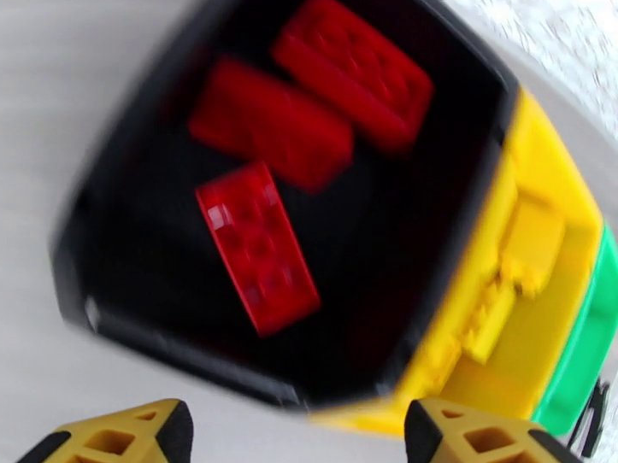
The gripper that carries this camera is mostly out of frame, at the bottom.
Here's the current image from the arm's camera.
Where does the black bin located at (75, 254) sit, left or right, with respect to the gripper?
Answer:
left
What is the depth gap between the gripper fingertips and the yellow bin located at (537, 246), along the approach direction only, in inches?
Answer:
3.5
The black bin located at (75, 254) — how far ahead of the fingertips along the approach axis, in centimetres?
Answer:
1.3
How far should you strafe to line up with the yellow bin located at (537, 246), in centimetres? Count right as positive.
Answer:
+13.8
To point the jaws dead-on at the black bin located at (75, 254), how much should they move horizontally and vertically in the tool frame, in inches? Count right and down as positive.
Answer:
[-2.2, -1.8]
